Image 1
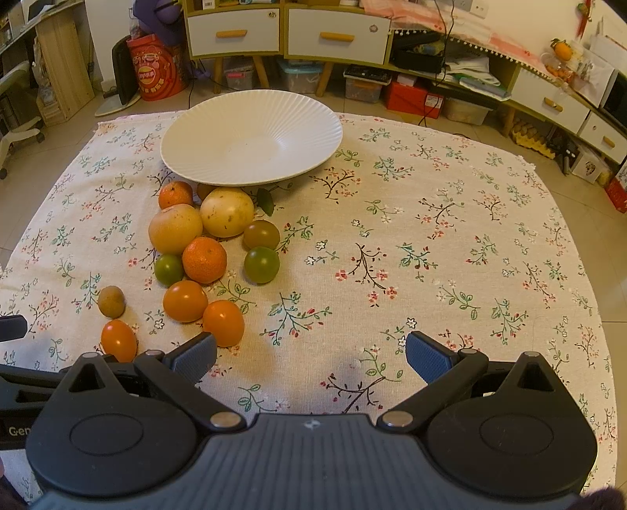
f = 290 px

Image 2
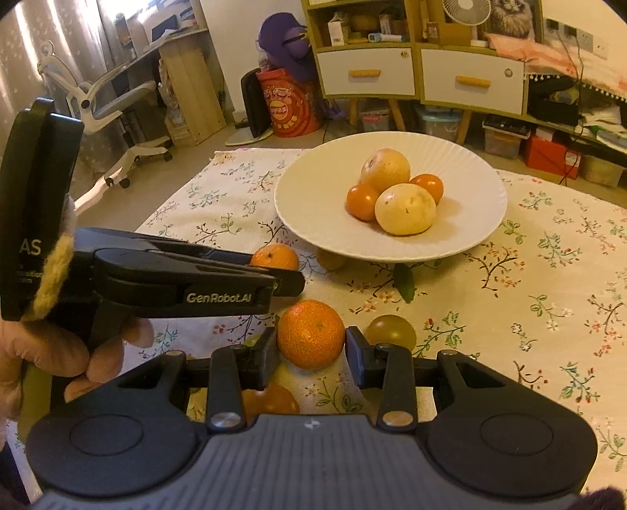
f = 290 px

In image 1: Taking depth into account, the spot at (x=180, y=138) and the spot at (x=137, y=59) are 1132 mm apart.
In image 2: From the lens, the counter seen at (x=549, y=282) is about 173 mm away.
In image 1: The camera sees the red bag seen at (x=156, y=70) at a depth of 934 mm.
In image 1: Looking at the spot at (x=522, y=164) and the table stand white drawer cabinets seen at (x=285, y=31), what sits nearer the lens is the spot at (x=522, y=164).
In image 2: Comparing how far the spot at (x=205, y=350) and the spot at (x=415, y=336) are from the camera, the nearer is the spot at (x=415, y=336).
